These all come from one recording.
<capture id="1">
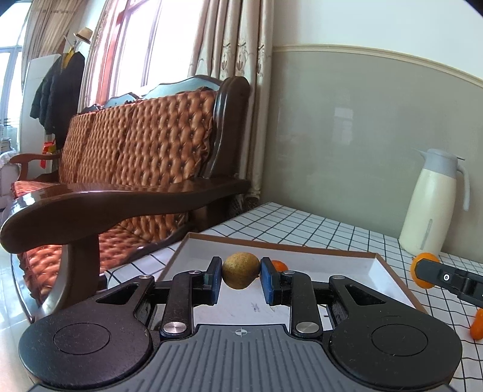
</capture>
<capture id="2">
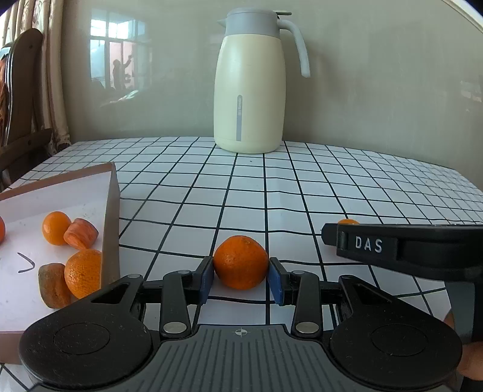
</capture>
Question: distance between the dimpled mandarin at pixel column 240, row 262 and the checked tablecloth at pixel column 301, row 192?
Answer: around 17.7 cm

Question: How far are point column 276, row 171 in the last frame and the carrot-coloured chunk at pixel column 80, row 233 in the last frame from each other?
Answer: around 27.5 cm

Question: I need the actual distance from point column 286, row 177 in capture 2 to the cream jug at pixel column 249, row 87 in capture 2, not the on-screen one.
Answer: around 16.1 cm

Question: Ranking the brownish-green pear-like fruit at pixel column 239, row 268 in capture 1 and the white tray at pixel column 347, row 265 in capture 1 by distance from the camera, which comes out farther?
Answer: the white tray

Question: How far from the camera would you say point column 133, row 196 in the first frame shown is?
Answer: around 36.3 cm

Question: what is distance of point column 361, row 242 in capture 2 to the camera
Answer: around 10.3 cm

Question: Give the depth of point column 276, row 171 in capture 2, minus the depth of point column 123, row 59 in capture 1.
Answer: -98.1 cm

